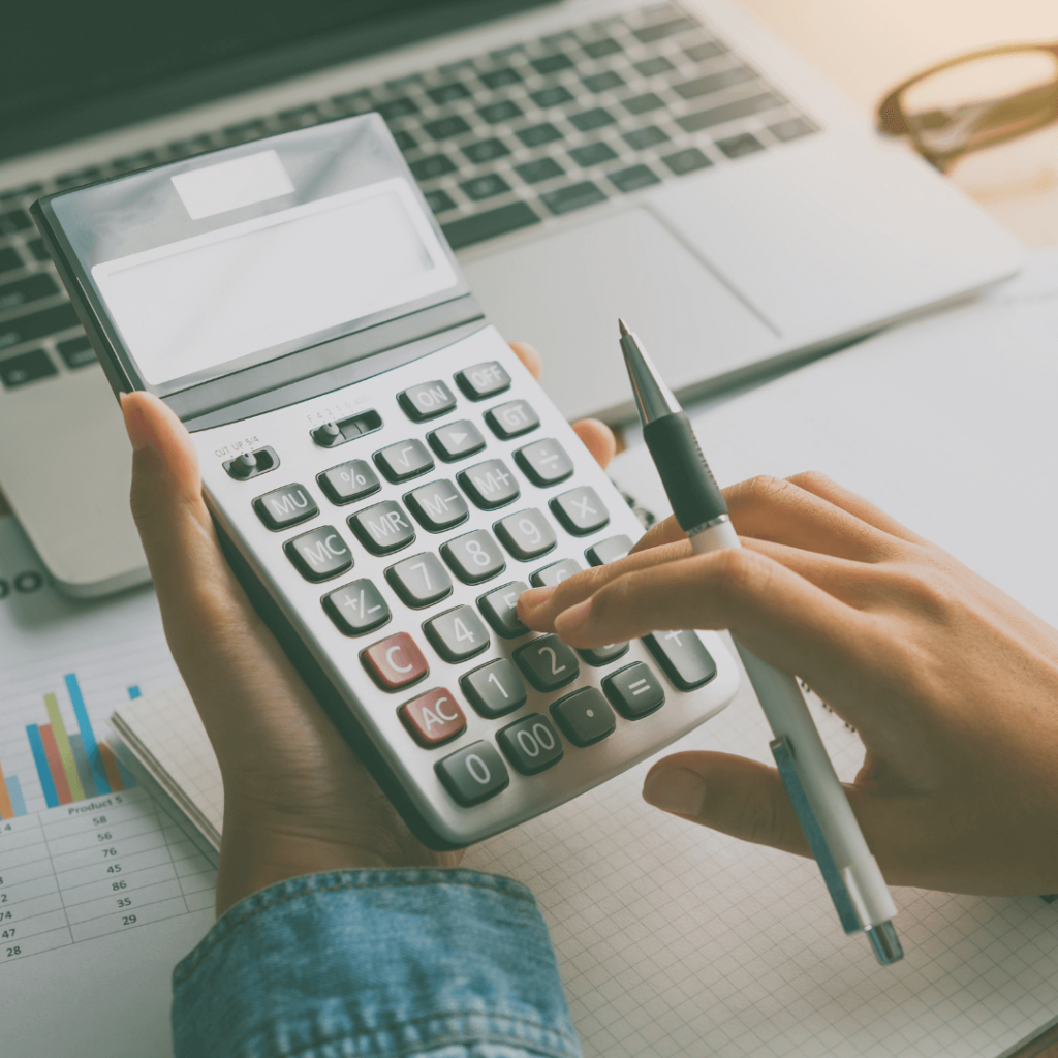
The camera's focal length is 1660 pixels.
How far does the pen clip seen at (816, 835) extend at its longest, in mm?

41 millimetres

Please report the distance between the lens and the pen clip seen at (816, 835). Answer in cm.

32.8 centimetres

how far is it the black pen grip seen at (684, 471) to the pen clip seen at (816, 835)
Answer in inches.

3.1 inches

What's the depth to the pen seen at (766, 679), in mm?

337 millimetres

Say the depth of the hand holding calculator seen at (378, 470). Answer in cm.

38.6 centimetres

